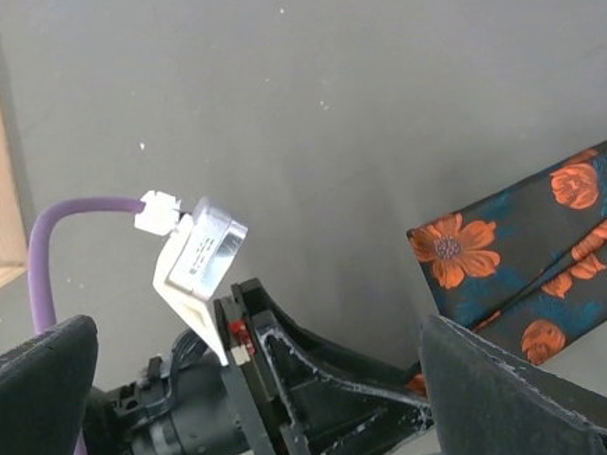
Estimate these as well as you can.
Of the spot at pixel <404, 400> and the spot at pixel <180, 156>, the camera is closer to the spot at pixel <404, 400>.
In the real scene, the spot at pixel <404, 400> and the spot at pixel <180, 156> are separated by 28 centimetres, point to point.
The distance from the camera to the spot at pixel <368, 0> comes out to 37 centimetres.
